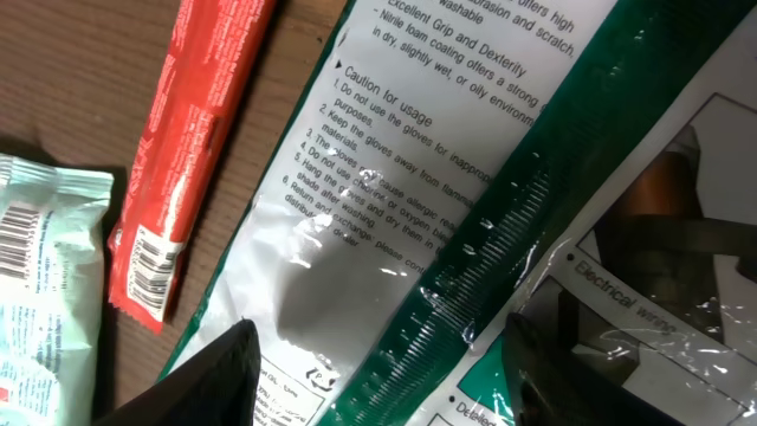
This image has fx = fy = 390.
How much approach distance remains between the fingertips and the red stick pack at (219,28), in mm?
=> 38 millimetres more.
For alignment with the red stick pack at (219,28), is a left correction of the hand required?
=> Yep.
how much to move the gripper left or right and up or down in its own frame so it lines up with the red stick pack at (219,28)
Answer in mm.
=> Move the gripper 41 millimetres left and 73 millimetres up.
